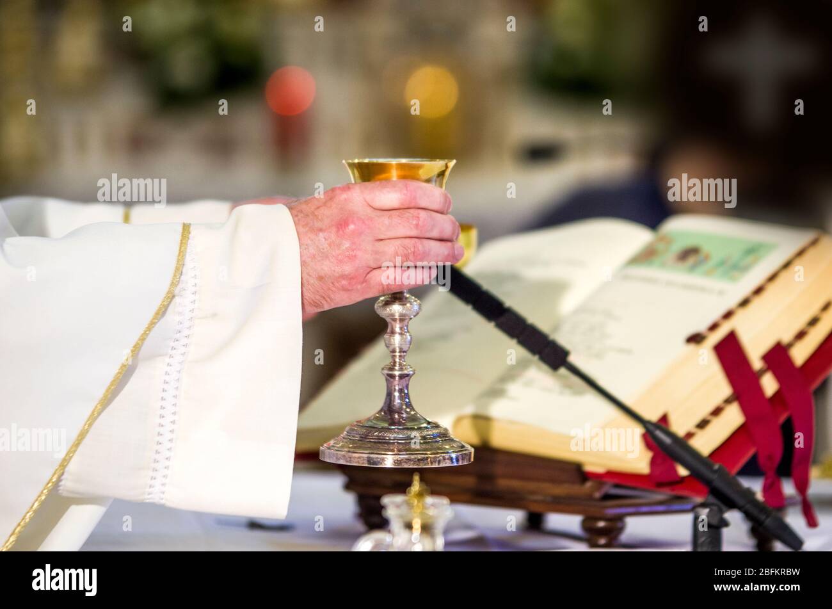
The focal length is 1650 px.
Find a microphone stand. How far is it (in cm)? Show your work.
Pixel: (656, 431)
Opposite edges: (451, 271), (798, 548)
Span in the image = sqrt((798 - 451)^2 + (548 - 271)^2) = 444 px
Physical span ≈ 34.1 cm
Distance = focal length * physical span / span in the image = 1650 * 34.1 / 444 = 126.7 cm
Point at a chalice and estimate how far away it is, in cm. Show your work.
Pixel: (397, 408)
Opposite edges: (397, 466), (399, 159)
Span in the image = sqrt((399 - 397)^2 + (466 - 159)^2) = 307 px
Physical span ≈ 22.2 cm
Distance = focal length * physical span / span in the image = 1650 * 22.2 / 307 = 119.3 cm
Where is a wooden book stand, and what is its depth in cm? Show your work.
Pixel: (520, 492)
Opposite edges: (348, 478), (695, 505)
Span in the image = sqrt((695 - 348)^2 + (505 - 478)^2) = 348 px
Physical span ≈ 29.3 cm
Distance = focal length * physical span / span in the image = 1650 * 29.3 / 348 = 138.9 cm
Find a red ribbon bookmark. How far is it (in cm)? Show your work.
Pixel: (799, 421)
Opposite edges: (781, 344), (815, 526)
Span in the image = sqrt((815 - 781)^2 + (526 - 344)^2) = 185 px
Physical span ≈ 15.4 cm
Distance = focal length * physical span / span in the image = 1650 * 15.4 / 185 = 137.4 cm
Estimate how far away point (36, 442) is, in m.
1.208
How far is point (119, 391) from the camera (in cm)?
122.5
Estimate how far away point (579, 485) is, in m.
1.362
